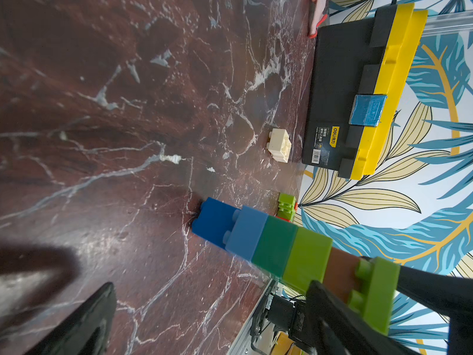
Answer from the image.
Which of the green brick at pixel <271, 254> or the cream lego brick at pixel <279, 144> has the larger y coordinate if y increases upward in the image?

The cream lego brick

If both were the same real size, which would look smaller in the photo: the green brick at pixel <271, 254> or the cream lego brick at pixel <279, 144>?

The cream lego brick

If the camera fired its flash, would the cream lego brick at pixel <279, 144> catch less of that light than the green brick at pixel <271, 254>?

Yes

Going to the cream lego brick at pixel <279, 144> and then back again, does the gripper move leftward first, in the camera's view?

No

